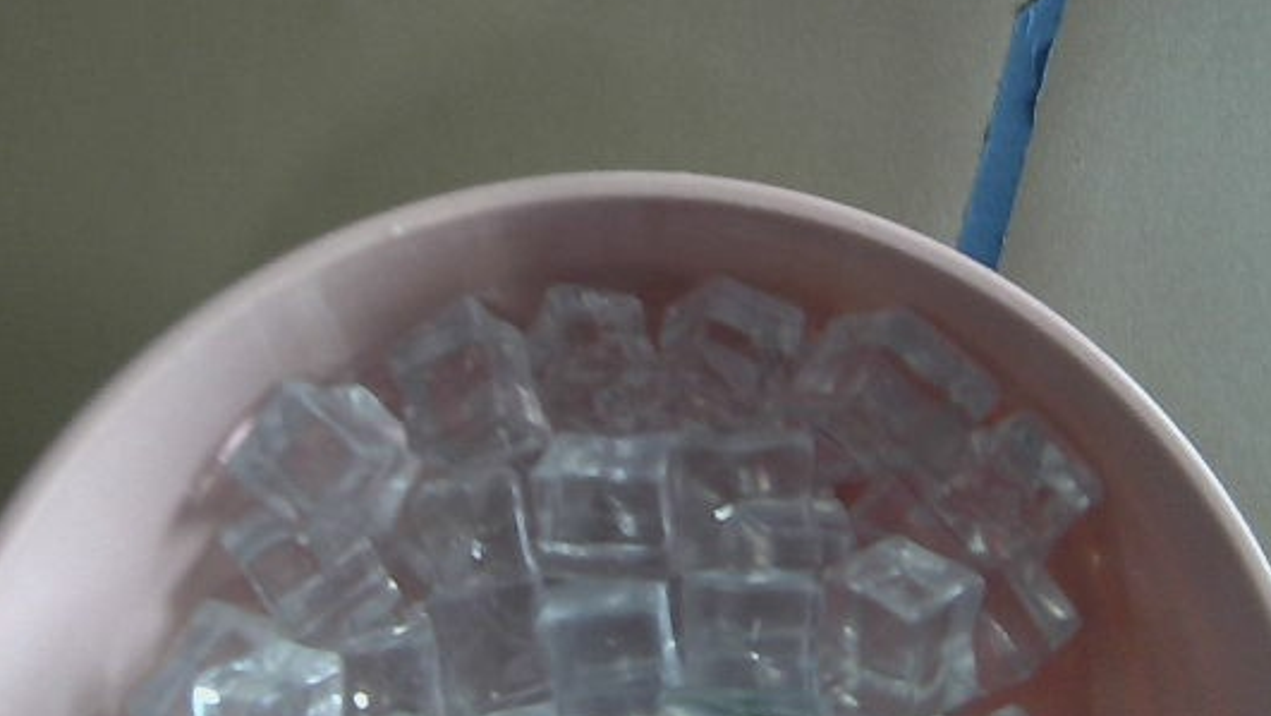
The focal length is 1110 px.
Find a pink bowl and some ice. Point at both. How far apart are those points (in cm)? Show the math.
Pink bowl: pixel (1183, 698), depth ≈ 17.8 cm
Ice: pixel (604, 630), depth ≈ 18.9 cm
Gap in the image plane ≈ 9.4 cm
Depth gap = 18.9 - 17.8 = 1.1 cm
Straight-line distance = √(gap in the image plane² + depth gap²) = √(9.4² + 1.1²) = 9.5 cm
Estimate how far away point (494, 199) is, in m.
0.152
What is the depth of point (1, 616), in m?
0.153
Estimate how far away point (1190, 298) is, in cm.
25.6
